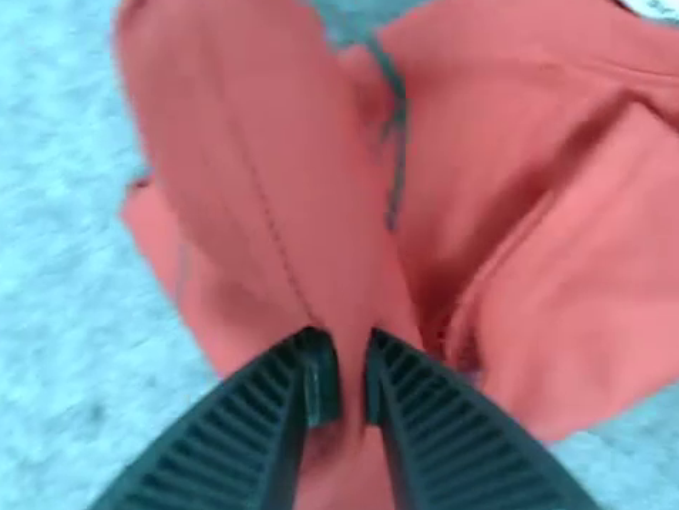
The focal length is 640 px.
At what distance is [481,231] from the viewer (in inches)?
7.65

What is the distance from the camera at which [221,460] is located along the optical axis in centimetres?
9.2

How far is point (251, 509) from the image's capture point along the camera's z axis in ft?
0.280

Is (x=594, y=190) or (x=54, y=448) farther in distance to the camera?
(x=54, y=448)

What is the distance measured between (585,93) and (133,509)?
0.531 feet

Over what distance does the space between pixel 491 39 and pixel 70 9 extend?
135mm

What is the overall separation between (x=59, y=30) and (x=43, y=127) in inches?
1.24

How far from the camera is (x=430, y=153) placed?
0.646ft

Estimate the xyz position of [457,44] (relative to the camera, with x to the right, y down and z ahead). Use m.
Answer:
(0.037, -0.065, 0.196)

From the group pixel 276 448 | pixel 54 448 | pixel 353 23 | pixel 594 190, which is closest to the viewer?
pixel 276 448

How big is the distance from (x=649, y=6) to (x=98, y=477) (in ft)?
0.768

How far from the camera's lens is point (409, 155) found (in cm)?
19.9

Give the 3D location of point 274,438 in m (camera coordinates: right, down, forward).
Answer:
(-0.010, 0.027, 0.098)

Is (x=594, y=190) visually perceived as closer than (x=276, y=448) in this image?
No

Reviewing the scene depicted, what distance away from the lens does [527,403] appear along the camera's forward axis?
19.0 centimetres

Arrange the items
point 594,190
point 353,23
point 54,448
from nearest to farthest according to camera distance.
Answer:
point 594,190 < point 353,23 < point 54,448

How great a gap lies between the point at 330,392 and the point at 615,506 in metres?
0.147

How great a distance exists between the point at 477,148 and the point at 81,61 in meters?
0.130

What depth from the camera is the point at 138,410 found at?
0.226m

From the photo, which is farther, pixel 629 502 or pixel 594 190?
pixel 629 502

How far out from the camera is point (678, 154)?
0.177 meters

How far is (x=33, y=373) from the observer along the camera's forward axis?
22.8cm

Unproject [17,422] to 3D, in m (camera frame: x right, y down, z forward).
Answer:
(-0.110, 0.057, 0.231)
